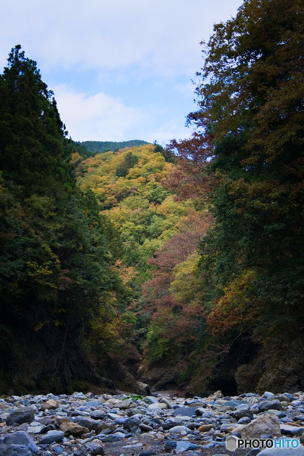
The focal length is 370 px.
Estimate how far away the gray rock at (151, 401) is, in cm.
939.8
